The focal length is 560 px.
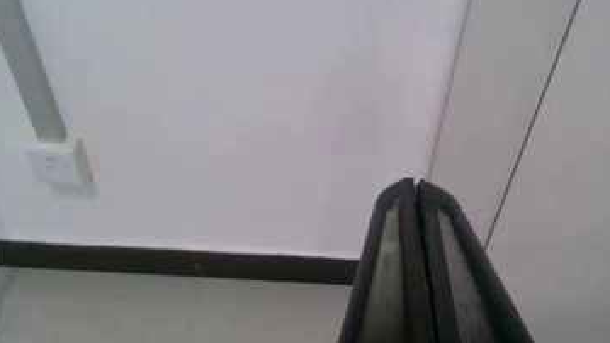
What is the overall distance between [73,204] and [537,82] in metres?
0.66

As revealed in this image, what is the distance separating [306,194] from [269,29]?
24.1 cm

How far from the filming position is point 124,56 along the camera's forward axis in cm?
66.9

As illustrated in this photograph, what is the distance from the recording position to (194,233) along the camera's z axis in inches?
33.06

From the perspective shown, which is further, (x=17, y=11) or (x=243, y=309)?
(x=243, y=309)

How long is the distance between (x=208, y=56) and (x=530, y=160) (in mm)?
392

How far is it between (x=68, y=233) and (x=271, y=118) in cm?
37.0

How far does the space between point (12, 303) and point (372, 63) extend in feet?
2.09

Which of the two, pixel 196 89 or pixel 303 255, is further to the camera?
pixel 303 255

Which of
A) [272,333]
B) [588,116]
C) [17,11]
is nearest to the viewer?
[588,116]

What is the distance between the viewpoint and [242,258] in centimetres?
86.2

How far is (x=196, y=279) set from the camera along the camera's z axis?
2.932 feet

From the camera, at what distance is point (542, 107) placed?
38.8cm

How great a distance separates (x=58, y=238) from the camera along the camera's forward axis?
0.86m

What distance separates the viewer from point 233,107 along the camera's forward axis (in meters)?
0.70

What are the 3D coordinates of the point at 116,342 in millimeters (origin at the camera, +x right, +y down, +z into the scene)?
(-271, 248, 815)

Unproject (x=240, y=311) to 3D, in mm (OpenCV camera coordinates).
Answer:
(-98, 216, 853)

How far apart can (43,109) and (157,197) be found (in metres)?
0.18

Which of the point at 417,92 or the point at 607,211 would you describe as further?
the point at 417,92

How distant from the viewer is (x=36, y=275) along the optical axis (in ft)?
2.92

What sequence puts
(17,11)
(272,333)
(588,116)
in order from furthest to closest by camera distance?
(272,333) → (17,11) → (588,116)

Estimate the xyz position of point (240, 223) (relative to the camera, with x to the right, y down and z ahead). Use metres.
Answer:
(-0.093, 0.077, 0.824)

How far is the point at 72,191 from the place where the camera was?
2.615 ft
